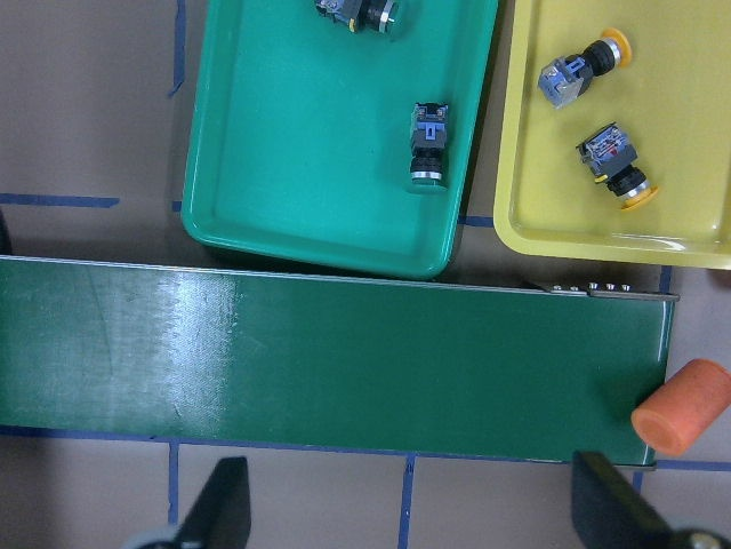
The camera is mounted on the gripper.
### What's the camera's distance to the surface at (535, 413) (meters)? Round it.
Depth: 0.47 m.

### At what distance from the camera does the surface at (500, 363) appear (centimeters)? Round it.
46 cm from the camera.

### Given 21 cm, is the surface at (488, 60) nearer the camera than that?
no

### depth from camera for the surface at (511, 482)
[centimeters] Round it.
Maybe 55 cm.

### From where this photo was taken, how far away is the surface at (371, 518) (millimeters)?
Roughly 554 mm from the viewpoint.

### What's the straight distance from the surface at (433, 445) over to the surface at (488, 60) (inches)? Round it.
About 14 in.

